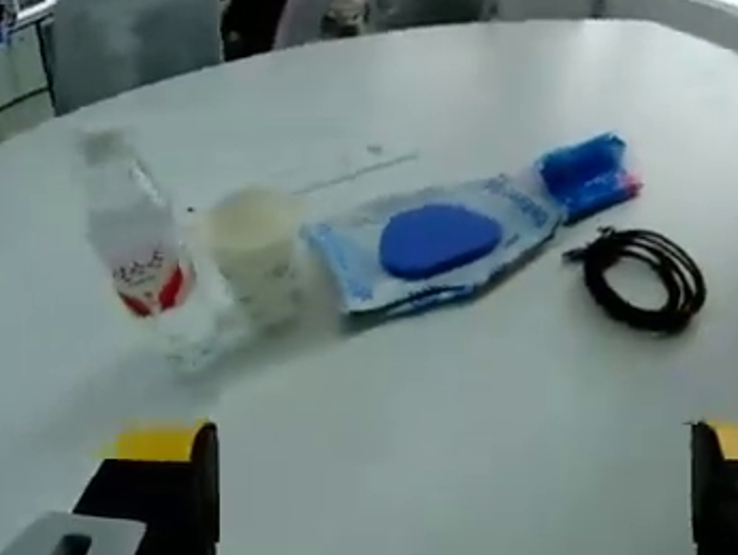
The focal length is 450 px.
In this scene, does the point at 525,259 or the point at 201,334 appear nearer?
the point at 201,334

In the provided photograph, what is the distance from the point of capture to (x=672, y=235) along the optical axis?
376 mm

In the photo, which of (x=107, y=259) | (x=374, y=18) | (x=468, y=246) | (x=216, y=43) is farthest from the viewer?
(x=374, y=18)

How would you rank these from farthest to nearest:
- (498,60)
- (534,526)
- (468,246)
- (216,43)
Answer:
1. (216,43)
2. (498,60)
3. (468,246)
4. (534,526)

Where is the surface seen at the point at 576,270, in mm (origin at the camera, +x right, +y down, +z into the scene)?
(177, -3, 360)

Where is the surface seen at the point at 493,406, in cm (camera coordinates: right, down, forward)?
(7.7, 8.6, 27.9)

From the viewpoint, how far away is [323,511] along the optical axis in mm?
241

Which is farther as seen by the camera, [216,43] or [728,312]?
[216,43]

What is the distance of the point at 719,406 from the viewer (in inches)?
9.36

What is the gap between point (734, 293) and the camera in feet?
1.009

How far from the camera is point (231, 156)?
56.7 cm

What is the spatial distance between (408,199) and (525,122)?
26.7 centimetres

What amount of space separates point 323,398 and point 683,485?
23.9cm

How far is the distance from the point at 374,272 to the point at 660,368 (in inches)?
9.21

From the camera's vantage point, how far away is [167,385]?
31.5cm

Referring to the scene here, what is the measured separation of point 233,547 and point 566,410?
0.226 meters

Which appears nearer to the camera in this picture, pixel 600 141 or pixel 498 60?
pixel 600 141

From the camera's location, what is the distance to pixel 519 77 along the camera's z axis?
0.730 m

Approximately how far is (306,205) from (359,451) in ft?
0.904

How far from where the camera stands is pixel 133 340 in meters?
0.349

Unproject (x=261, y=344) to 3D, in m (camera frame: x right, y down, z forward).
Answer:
(-0.084, 0.052, 0.339)

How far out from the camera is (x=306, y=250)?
414mm

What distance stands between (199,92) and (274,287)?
65.1 centimetres
